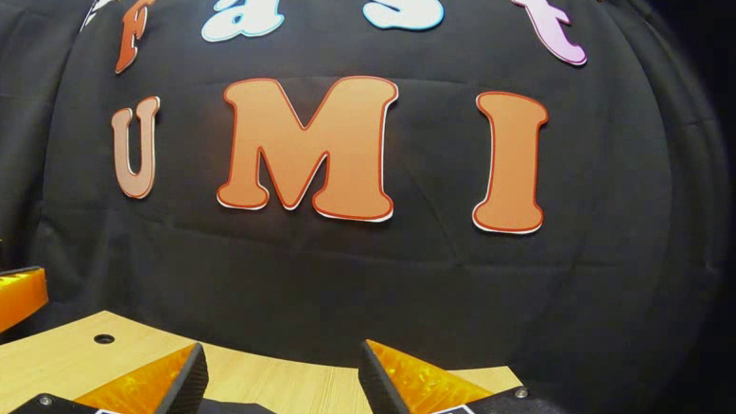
pixel (494, 388) camera range:
51.5 centimeters
Distance (pixel (202, 265), pixel (161, 220)):
16.7 centimeters
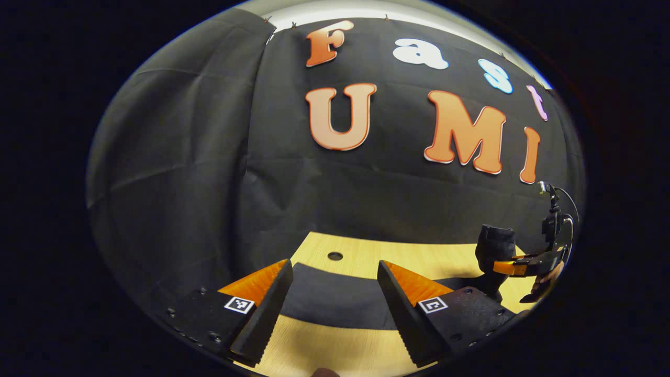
pixel (357, 139) camera range:
52.8 centimeters
Distance (pixel (370, 263), pixel (201, 242)):
57.4 centimeters
